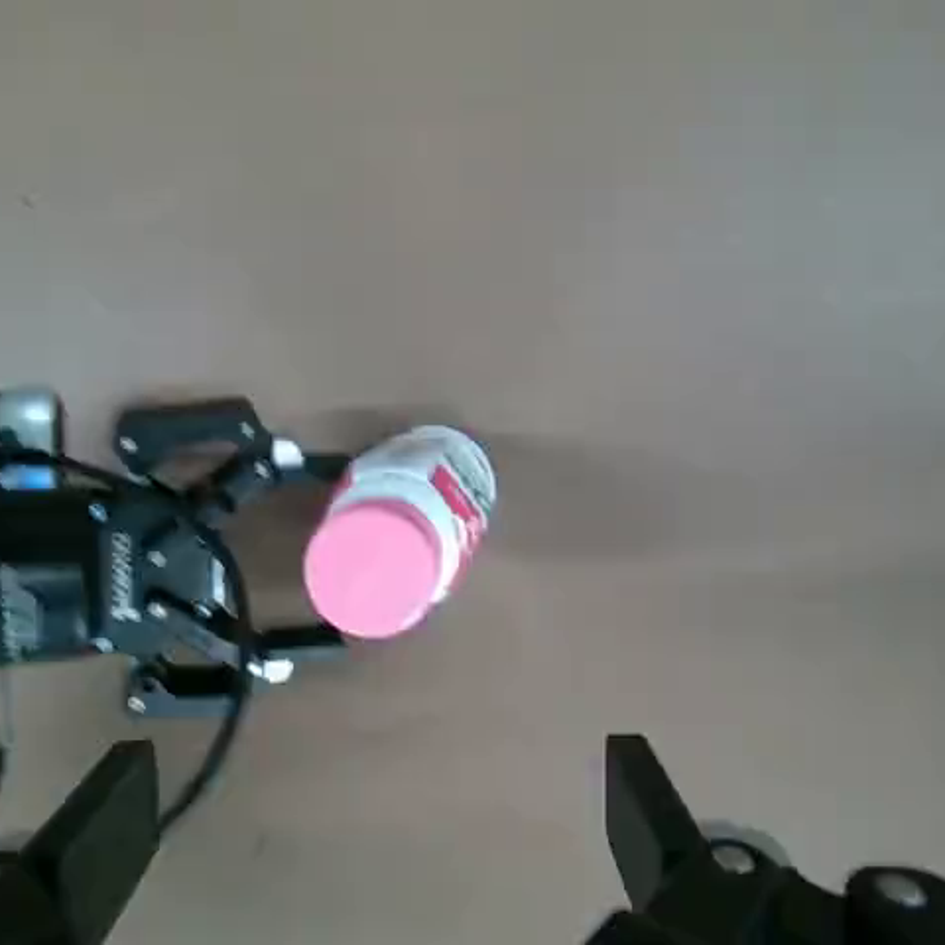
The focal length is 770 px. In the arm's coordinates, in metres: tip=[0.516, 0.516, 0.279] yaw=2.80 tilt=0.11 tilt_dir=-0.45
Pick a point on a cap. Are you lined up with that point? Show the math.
Cap: pixel (371, 567)
Going straight down, the gripper lands at: (471, 525)
Gap right in the picture: about -0.015 m
Gap up in the picture: about 0.022 m, after correcting for the viewing angle (in raw pixels, the point is below the landing spot)
Picture right, in the arm's axes = (cos(yaw), sin(yaw)) = (cos(2.80), sin(2.80)) = (-0.942, 0.335)
Picture up, in the arm's axes = (-sin(yaw), cos(yaw)) = (-0.335, -0.942)
Move = gap right * picture right + gap up * picture up = -0.015 * (-0.942, 0.335) + 0.022 * (-0.335, -0.942) = (0.007, -0.026) m
New position = tip + move = (0.516, 0.516) + (0.007, -0.026) = (0.523, 0.490) m
Length of the move = sqrt(0.007^2 + (-0.026)^2) = 0.027 m
Lined up (within 0.02 m)? 0.027 >= 0.02, so no
